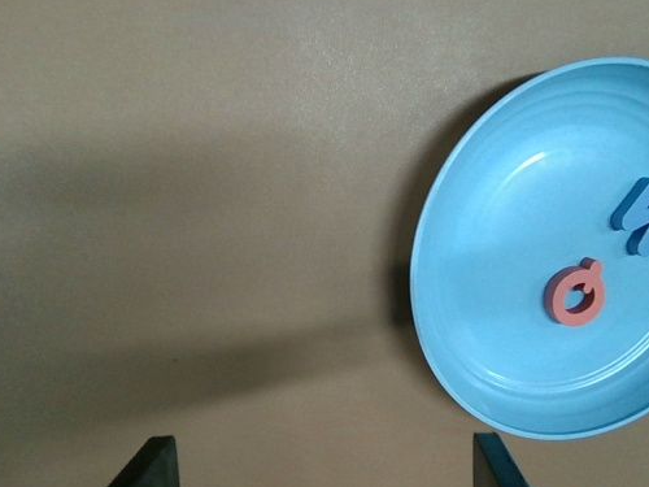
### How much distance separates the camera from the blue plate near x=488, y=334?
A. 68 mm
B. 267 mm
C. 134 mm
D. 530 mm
B

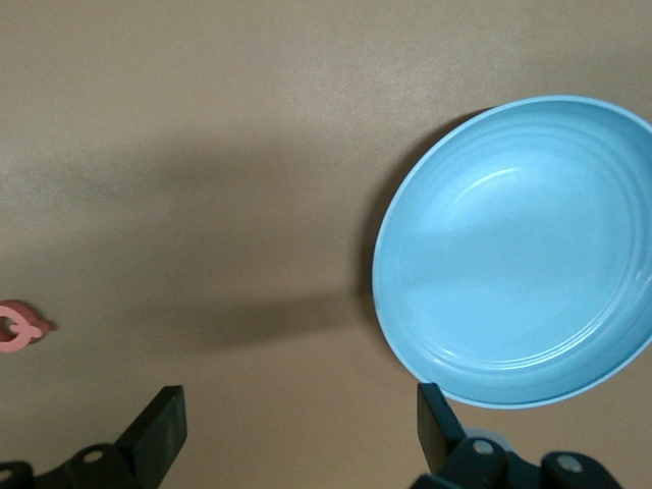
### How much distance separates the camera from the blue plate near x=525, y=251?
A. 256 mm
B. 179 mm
A

